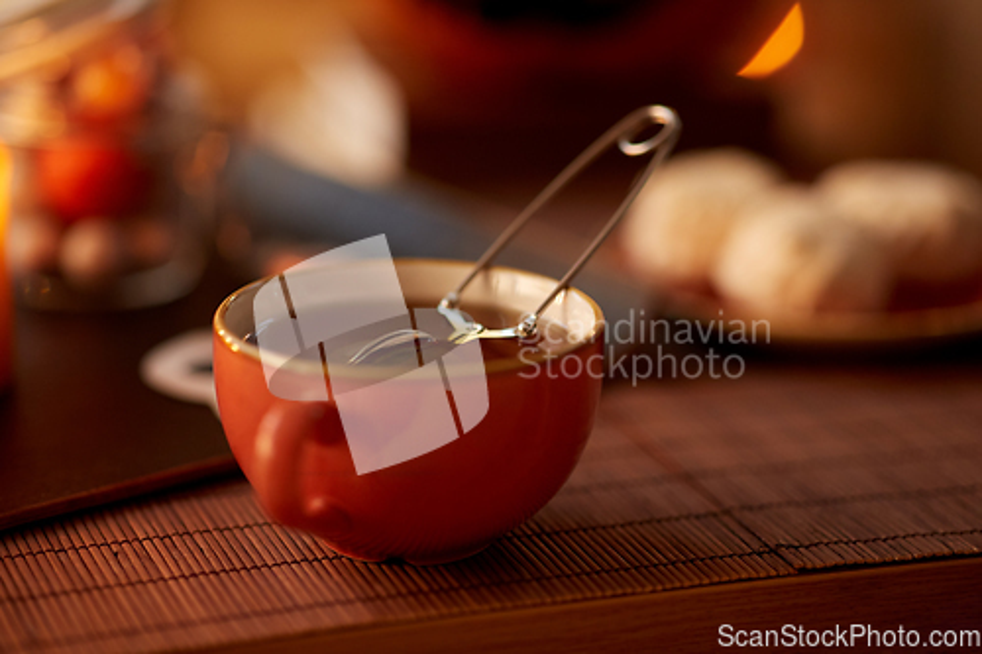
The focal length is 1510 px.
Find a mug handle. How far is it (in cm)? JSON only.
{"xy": [287, 470], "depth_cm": 38.0}
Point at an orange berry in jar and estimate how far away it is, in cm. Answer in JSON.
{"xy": [91, 177], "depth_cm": 59.8}
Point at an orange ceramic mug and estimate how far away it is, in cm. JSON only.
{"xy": [442, 476], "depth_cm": 38.3}
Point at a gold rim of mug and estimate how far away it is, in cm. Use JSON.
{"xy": [383, 372], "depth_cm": 37.2}
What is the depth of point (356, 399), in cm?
37.1
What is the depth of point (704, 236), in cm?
65.2
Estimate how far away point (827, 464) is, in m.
0.503
